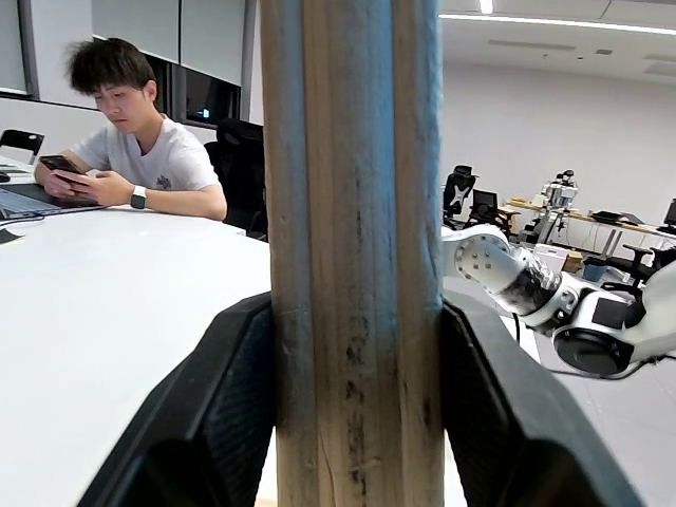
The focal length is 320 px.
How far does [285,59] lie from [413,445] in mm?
96

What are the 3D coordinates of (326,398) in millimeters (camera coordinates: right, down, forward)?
(-5, 30, 77)

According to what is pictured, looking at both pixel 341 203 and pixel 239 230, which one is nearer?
pixel 341 203

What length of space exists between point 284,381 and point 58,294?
577 millimetres

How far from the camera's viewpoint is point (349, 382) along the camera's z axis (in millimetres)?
76

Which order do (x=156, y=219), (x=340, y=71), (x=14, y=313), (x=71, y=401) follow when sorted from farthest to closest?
1. (x=156, y=219)
2. (x=14, y=313)
3. (x=71, y=401)
4. (x=340, y=71)

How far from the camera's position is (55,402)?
1.013ft

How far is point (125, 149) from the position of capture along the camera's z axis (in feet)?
3.421

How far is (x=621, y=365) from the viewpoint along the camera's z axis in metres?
0.320

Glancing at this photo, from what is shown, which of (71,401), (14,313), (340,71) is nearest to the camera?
(340,71)

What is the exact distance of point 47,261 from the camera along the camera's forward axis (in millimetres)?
561

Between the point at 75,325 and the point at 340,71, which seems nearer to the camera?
the point at 340,71

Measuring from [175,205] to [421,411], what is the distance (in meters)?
1.032

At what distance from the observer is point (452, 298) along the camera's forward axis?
80 millimetres

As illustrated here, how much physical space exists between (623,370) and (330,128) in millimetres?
401

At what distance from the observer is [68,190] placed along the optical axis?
2.750ft

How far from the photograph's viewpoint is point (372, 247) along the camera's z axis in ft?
0.243

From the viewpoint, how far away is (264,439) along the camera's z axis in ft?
0.246

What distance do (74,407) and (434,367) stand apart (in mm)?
383

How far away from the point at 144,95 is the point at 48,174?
34.7 centimetres

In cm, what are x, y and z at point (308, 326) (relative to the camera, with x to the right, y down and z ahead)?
(-1.0, 1.3, 7.7)

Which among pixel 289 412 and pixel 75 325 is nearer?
pixel 289 412

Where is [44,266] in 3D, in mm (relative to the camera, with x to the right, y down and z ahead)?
(-518, -14, 544)
